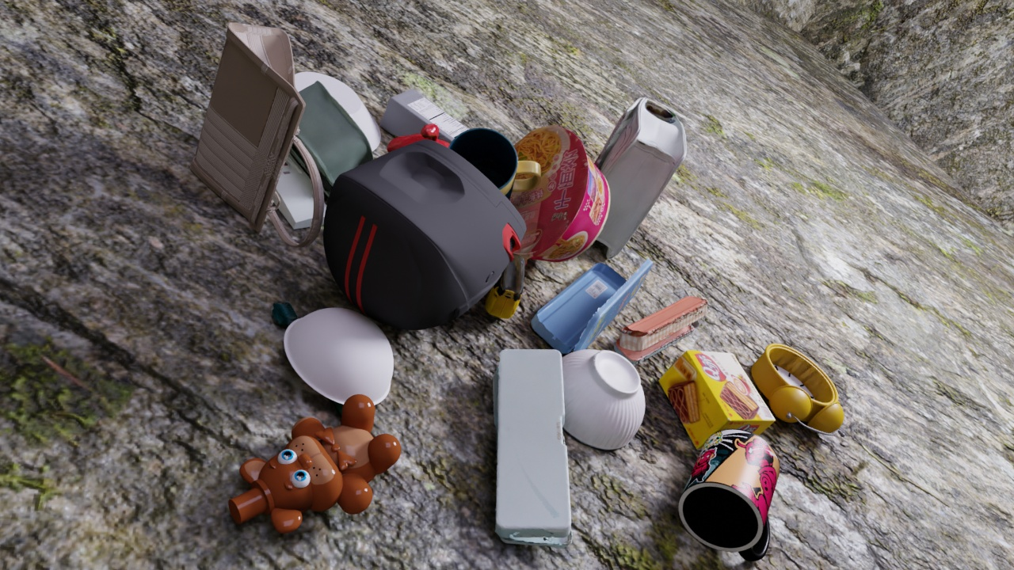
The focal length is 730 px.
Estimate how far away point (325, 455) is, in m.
0.530
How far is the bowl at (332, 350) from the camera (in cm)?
66.4
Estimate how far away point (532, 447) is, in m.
0.654
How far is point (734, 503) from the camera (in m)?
0.711
